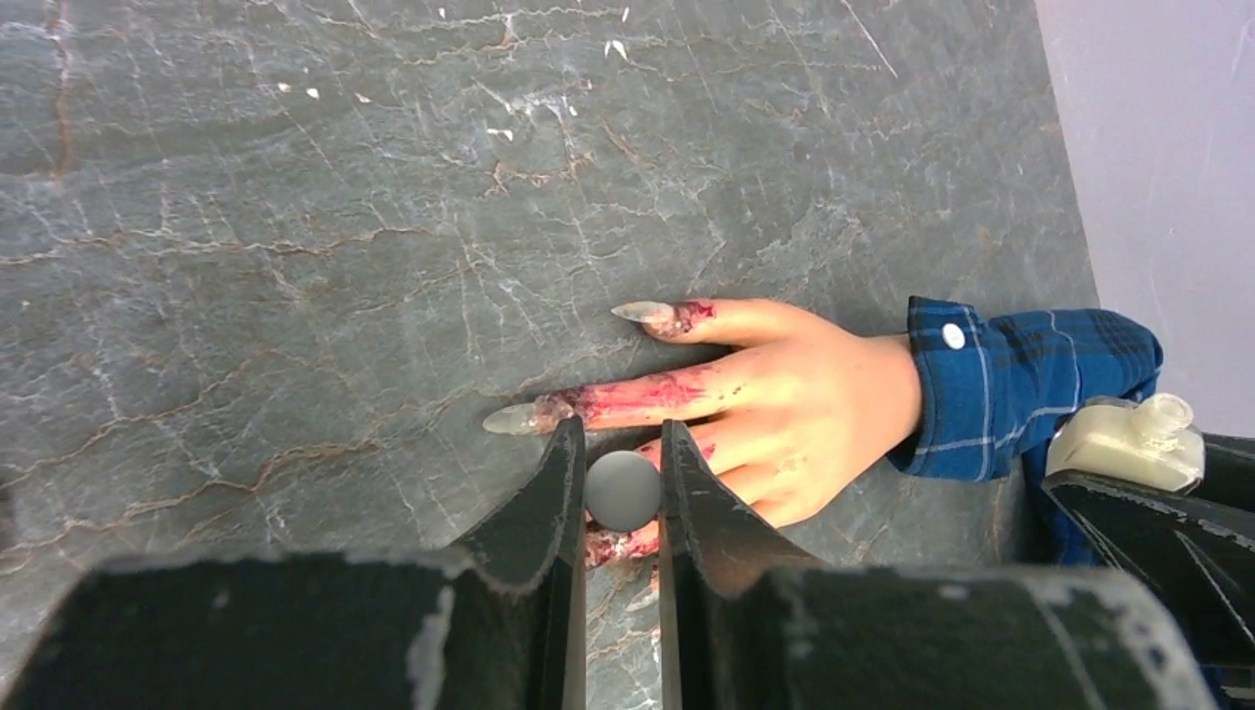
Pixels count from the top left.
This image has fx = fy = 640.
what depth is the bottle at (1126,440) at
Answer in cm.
Its depth is about 19.8 cm.
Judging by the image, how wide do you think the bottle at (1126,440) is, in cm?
Approximately 2.4 cm.
